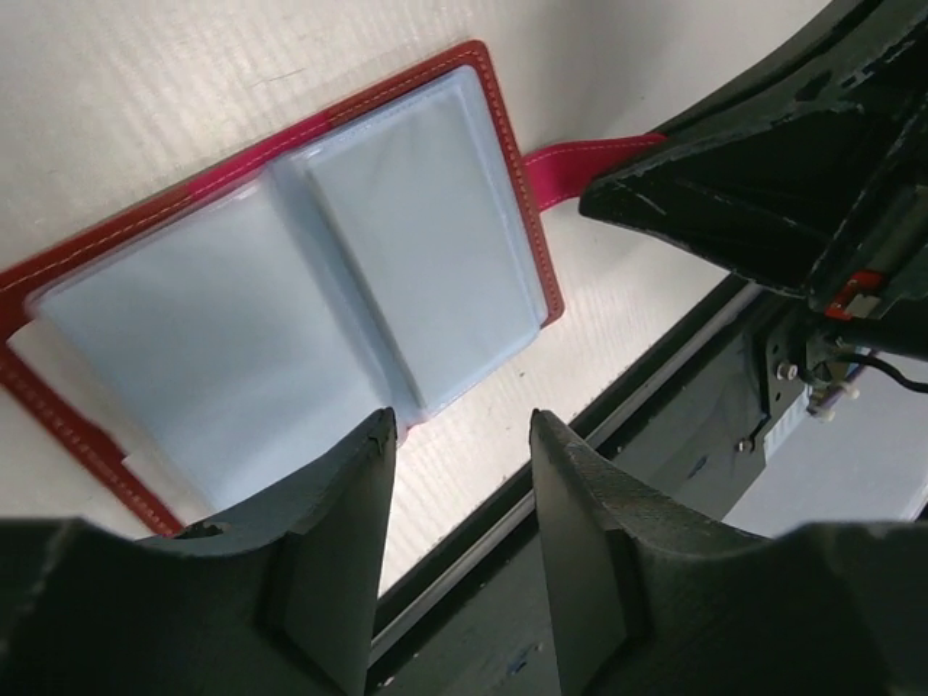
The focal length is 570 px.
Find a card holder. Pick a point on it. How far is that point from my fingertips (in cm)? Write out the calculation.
Where the fingertips would meet: at (461, 422), depth ≈ 14.9 cm
Card holder: at (353, 268), depth ≈ 16.3 cm
Ahead = object depth - fingertip depth = 16.3 - 14.9 = 1.4 cm
Right of the fingertips ≈ -3.1 cm
Down from the fingertips ≈ -4.2 cm
Distance = √(ahead² + right² + down²) = √(1.4² + (-3.1)² + (-4.2)²) = 5.4 cm
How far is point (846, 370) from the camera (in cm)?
43.9
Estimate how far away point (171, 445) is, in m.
0.14
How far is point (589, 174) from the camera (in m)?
0.20
